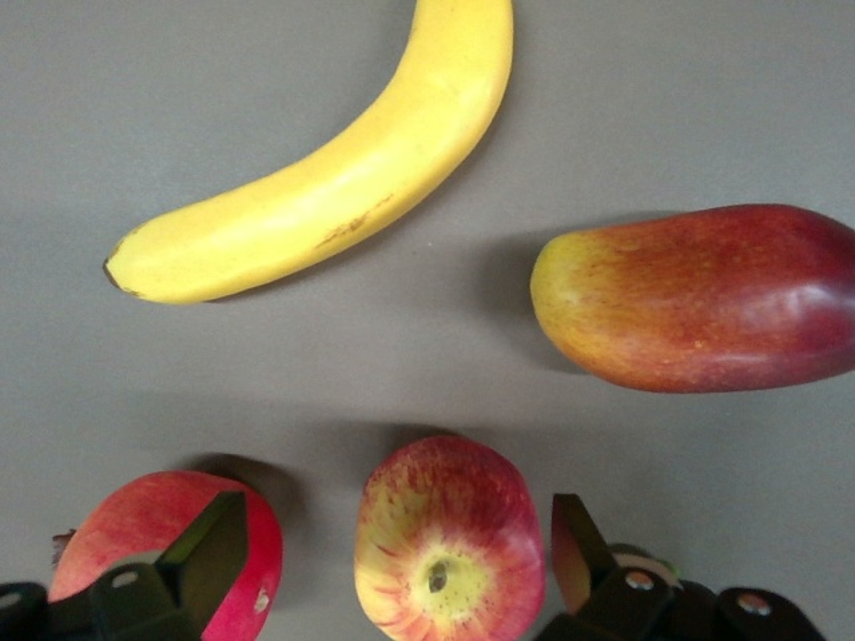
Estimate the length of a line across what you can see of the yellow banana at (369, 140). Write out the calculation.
True size: about 16.3 cm
Edge pixels: (168, 303), (512, 25)
Apparent size = sqrt((512 - 168)^2 + (303 - 25)^2) = 442 px
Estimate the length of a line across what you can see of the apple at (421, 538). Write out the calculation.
True size: about 6.2 cm
Edge pixels: (356, 538), (540, 538)
Apparent size = 540 - 356 = 184 px
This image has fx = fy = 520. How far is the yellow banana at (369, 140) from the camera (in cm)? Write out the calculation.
Depth = focal length * true size / apparent size = 520 * 16.3 / 442 = 19.2 cm
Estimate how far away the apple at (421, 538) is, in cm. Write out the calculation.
Depth = focal length * true size / apparent size = 520 * 6.2 / 184 = 17.5 cm
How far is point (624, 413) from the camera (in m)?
0.221
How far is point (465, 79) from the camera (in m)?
0.176
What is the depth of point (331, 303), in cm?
22.1
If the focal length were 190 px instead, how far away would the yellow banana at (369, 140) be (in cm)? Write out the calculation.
Depth = focal length * true size / apparent size = 190 * 16.3 / 442 = 7.0 cm
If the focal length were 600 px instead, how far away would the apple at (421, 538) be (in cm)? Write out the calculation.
Depth = focal length * true size / apparent size = 600 * 6.2 / 184 = 20.2 cm
